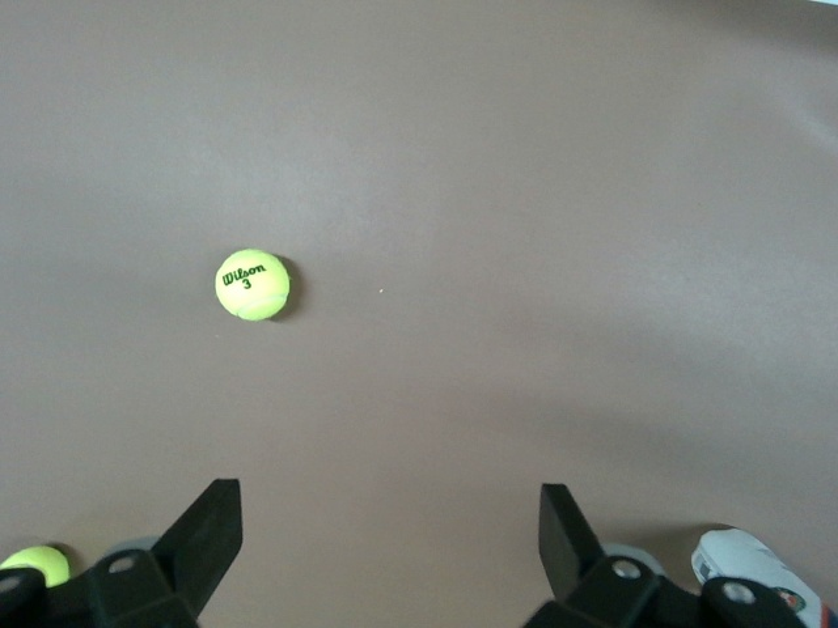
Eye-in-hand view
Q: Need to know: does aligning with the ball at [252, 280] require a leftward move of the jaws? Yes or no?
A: Yes.
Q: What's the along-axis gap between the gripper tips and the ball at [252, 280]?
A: 0.312 meters.
